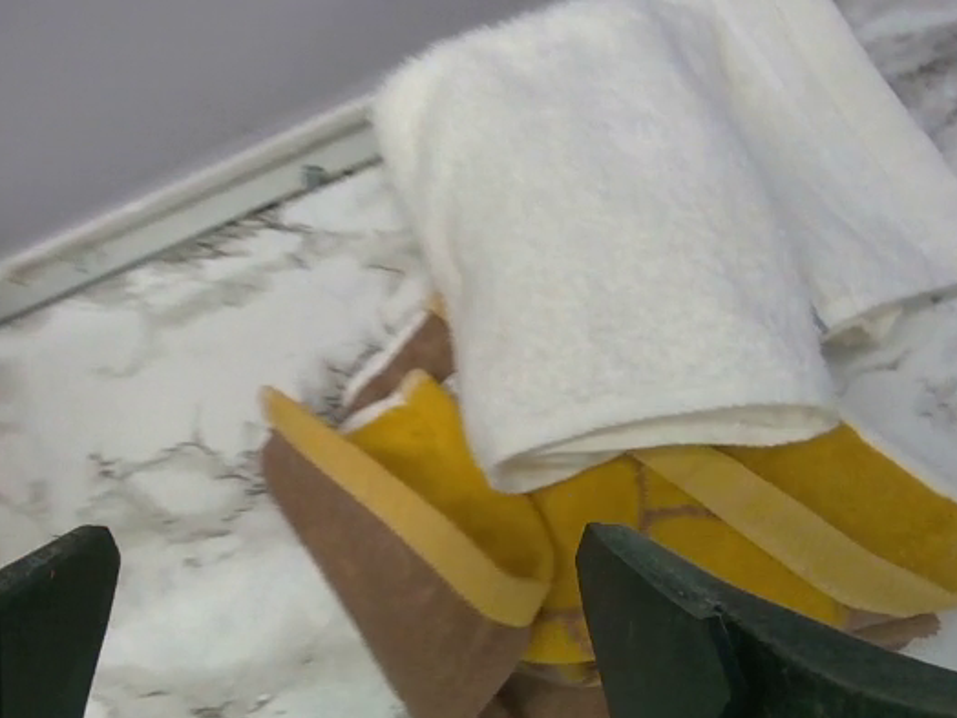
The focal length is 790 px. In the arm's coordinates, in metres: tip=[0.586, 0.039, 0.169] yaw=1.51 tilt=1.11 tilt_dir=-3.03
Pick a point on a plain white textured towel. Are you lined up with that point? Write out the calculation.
Plain white textured towel: at (687, 200)
Going straight down, the gripper lands at: (462, 565)
Error right in the picture ~ 0.070 m
Error up in the picture ~ 0.097 m
Picture right, in the arm's axes = (cos(yaw), sin(yaw)) = (cos(1.51), sin(1.51)) = (0.061, 0.998)
Picture up, in the arm's axes = (-sin(yaw), cos(yaw)) = (-0.998, 0.061)
Move = error right * picture right + error up * picture up = 0.070 * (0.061, 0.998) + 0.097 * (-0.998, 0.061) = (-0.093, 0.076) m
Goal = tip + move = (0.586, 0.039) + (-0.093, 0.076) = (0.493, 0.115) m
Length of the move = sqrt((-0.093)**2 + 0.076**2) = 0.120 m
Lined up (within 0.02 m)? 0.120 >= 0.02, so no
